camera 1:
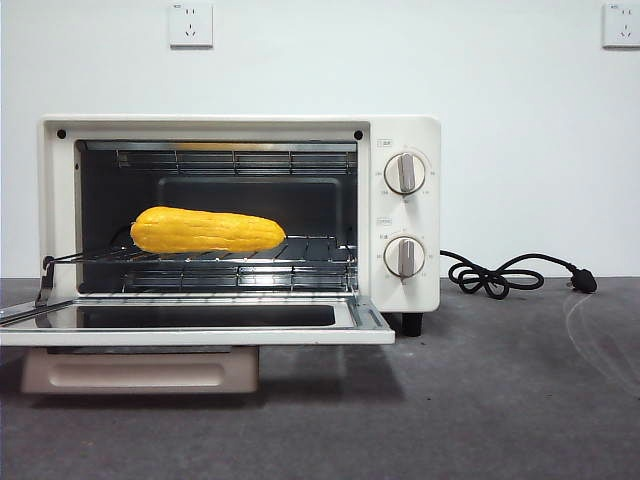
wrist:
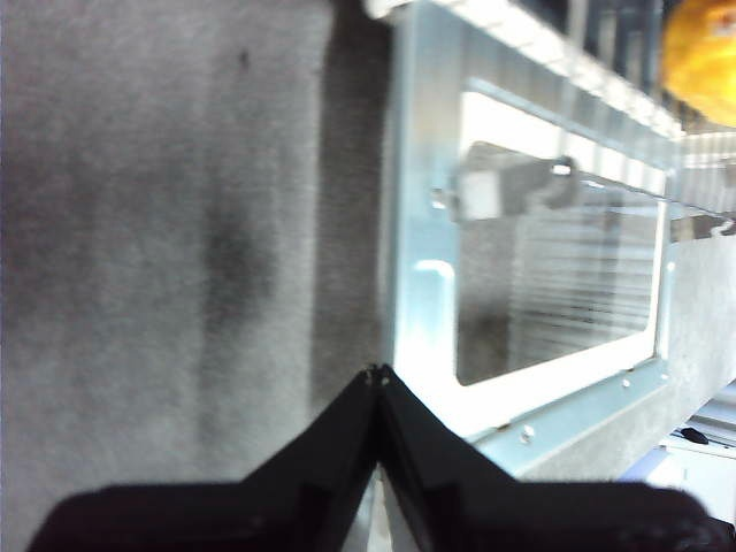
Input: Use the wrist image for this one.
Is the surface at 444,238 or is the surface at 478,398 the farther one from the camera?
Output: The surface at 478,398.
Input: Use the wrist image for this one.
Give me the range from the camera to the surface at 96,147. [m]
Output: 0.133 m.
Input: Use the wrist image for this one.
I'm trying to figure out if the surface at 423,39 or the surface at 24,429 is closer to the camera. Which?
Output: The surface at 24,429.
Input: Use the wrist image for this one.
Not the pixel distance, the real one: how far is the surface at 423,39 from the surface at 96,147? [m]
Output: 0.098 m.
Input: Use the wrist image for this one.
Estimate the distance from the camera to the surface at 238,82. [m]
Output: 0.160 m.
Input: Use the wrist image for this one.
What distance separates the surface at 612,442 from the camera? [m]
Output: 0.383 m.
